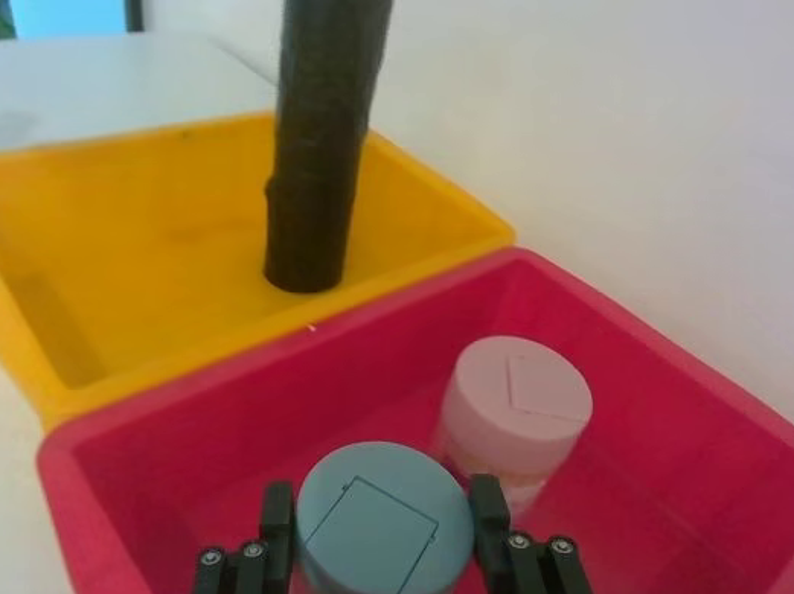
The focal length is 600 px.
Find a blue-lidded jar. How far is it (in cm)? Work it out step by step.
Location: (377, 532)
Edge pixels: (297, 530), (473, 530)
Span in the image = 473 - 297 = 176 px
Physical span ≈ 4.7 cm
Depth = focal length × physical span / span in the image = 600 × 4.7 / 176 = 16.0 cm
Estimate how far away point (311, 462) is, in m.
0.275
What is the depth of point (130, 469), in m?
0.208
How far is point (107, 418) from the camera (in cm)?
19.3
